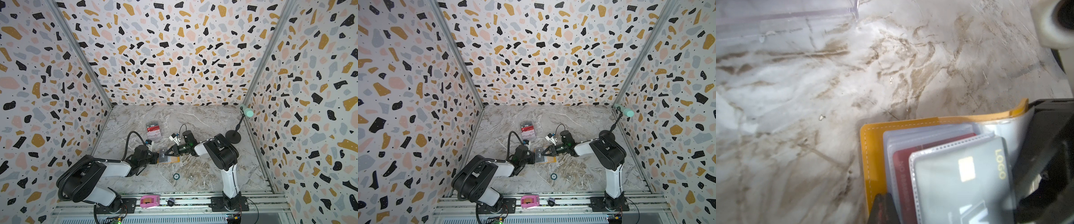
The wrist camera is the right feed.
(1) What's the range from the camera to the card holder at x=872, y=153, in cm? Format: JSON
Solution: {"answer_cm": 9.8}
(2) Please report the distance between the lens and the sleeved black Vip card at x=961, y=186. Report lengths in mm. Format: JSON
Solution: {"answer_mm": 79}
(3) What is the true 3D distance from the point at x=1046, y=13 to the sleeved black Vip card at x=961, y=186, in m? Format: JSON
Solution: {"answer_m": 0.100}
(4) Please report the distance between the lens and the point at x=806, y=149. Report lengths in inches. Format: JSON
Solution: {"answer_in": 3.4}
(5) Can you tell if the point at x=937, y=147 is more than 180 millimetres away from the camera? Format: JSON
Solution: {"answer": false}
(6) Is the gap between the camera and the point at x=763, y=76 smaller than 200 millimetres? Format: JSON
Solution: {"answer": true}
